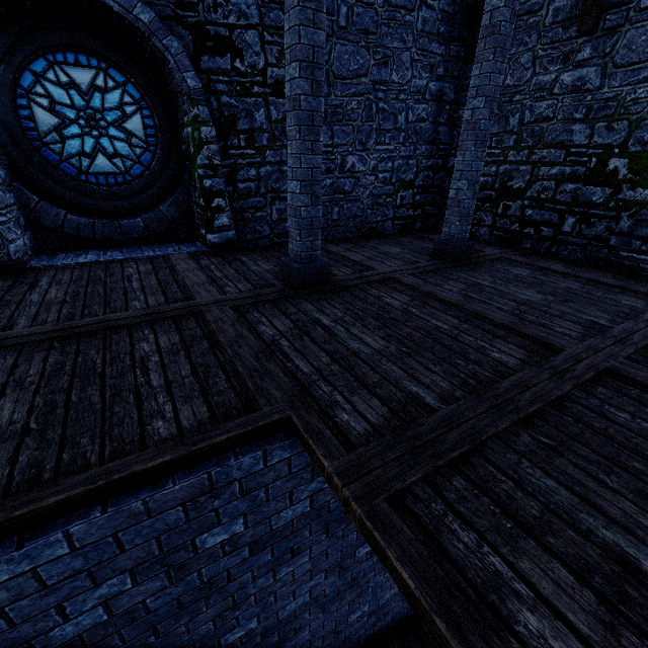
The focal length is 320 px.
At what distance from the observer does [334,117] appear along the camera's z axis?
682cm

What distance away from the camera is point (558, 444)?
219cm

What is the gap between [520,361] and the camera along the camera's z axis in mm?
3123

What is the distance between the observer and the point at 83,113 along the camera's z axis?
18.7ft

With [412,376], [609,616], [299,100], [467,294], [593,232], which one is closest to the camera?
[609,616]

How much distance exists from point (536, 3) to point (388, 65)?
2968mm

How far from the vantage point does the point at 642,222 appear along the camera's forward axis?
571 cm

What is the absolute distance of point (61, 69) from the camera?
5.35 meters

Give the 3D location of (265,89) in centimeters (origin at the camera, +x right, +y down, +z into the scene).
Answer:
(-107, -432, 597)

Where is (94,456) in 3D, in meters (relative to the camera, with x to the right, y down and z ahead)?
(-1.43, 0.82, 2.02)

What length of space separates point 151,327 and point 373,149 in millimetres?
6488

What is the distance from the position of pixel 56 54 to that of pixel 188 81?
7.16 feet

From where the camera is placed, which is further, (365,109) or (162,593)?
(365,109)

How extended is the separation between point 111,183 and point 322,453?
6858 mm

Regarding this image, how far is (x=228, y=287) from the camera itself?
474 centimetres

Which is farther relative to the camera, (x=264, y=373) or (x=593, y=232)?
(x=593, y=232)

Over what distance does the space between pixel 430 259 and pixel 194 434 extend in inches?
219

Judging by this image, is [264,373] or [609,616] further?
[264,373]

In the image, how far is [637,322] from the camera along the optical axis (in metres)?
3.93

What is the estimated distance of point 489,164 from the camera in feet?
25.7

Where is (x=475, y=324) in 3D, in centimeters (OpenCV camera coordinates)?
(180, 1, 385)

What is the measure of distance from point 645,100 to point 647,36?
3.09ft

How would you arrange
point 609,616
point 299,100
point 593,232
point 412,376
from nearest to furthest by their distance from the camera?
point 609,616 → point 412,376 → point 299,100 → point 593,232
